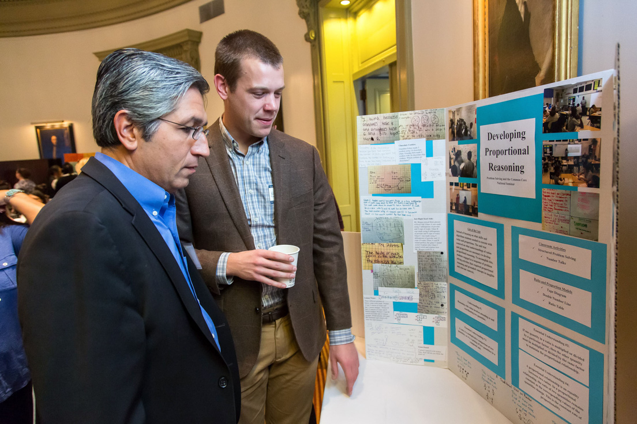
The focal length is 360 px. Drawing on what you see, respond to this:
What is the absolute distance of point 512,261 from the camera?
1037 mm

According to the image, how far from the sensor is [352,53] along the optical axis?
4.24 metres

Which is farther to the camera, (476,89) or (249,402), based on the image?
(476,89)

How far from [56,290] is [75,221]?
0.12m

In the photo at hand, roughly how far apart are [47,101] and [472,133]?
24.9 feet

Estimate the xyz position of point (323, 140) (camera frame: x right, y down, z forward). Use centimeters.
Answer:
(6, -80, 409)

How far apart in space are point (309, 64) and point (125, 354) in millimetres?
4003

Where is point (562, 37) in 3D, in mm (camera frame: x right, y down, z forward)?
(720, -515, 1071)

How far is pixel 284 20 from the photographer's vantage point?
425cm

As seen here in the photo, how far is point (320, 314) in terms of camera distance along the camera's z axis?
4.63 feet

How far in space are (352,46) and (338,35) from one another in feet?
0.75

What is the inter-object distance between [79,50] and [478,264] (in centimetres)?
748

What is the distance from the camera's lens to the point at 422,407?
1.22 metres

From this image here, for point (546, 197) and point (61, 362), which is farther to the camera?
point (546, 197)

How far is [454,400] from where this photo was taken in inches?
48.1

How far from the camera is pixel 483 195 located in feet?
3.68

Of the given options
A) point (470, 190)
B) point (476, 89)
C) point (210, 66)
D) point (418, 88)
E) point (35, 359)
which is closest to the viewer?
point (35, 359)

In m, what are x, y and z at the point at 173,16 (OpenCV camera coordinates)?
(-2.20, -2.98, 5.52)

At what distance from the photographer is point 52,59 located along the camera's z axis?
6277 mm

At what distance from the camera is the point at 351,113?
4266 mm

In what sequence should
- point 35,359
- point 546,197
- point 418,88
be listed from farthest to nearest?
point 418,88
point 546,197
point 35,359

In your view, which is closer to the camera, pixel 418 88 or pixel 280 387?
pixel 280 387

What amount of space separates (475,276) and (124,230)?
1.03 m
